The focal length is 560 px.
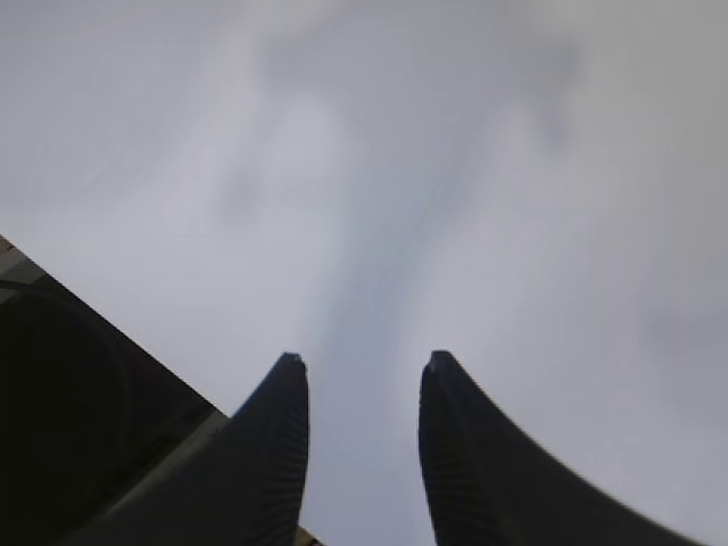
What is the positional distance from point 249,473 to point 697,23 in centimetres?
32.7

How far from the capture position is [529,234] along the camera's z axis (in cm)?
31.1

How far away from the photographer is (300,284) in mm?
320

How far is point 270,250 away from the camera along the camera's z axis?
0.32 m

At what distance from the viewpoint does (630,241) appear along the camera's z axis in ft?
1.01

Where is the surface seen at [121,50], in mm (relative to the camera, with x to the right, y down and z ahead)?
(-135, -111, 311)

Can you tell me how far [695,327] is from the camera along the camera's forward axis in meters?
0.31

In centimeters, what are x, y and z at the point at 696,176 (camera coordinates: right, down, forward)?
(17.8, -4.0, 30.3)

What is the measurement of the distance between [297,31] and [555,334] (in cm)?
22.1

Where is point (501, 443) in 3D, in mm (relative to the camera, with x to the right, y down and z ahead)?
(20, 28, 82)

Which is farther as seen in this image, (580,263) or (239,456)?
(580,263)

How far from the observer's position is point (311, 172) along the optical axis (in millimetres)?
312

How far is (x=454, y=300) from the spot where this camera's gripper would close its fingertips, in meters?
0.20

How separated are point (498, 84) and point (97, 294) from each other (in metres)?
0.26

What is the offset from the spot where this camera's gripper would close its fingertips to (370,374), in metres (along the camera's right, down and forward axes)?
(0.004, 0.046, 0.202)

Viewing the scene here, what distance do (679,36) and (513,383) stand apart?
8.13 inches

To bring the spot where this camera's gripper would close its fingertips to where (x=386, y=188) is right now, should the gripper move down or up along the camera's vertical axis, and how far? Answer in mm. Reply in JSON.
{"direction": "up", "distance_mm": 61}

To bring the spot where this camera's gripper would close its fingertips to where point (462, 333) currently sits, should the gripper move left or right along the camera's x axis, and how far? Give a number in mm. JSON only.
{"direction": "right", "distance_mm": 56}

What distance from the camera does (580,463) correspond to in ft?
1.06

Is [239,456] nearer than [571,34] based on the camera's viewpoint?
Yes

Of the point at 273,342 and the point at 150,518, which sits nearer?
the point at 150,518

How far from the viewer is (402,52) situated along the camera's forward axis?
0.996 feet

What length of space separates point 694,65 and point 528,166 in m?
0.10

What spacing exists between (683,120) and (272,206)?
0.23 meters

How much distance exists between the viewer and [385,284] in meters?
0.32
